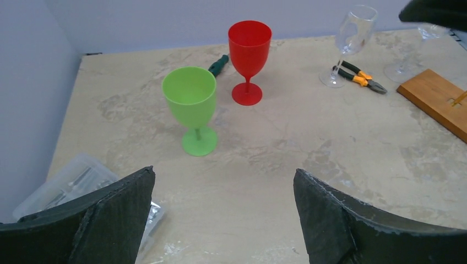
If you crop this photo a little at a time from the top edge, which of the green goblet near [189, 83] or the red goblet near [250, 34] gets cut off first?
the red goblet
If pixel rows were numbered from the bottom of the photo upward, which of the green goblet near [189, 83] or the red goblet near [250, 34] would sit on a higher-numbered row?
the red goblet
